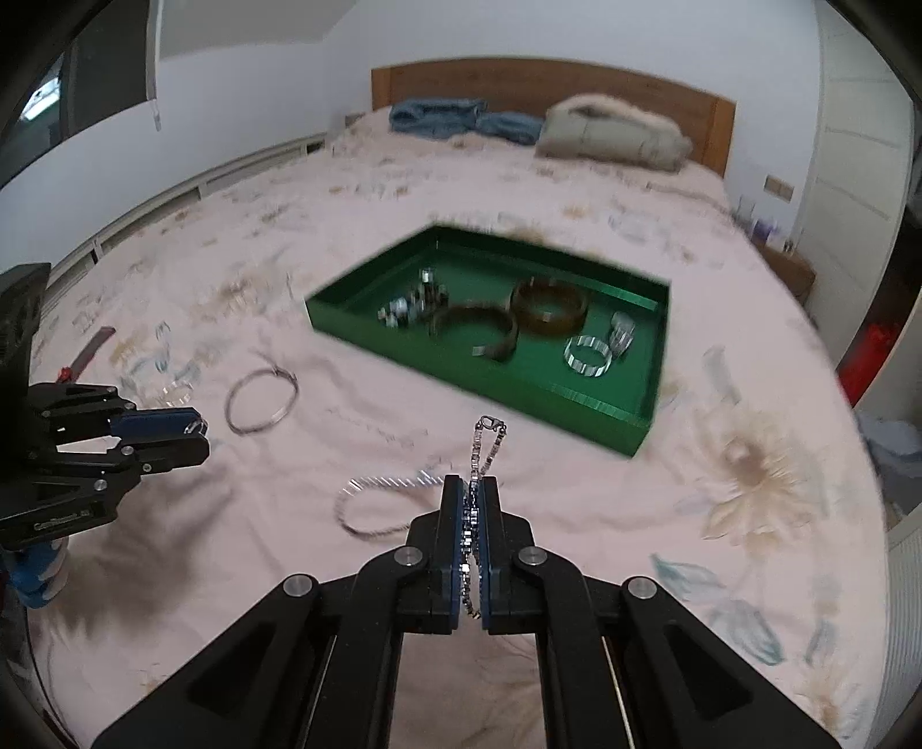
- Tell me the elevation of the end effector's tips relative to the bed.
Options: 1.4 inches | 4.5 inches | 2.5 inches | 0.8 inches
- 2.5 inches
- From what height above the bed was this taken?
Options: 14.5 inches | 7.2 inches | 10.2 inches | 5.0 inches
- 7.2 inches
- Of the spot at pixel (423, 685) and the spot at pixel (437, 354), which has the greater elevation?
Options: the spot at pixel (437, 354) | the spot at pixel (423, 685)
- the spot at pixel (437, 354)
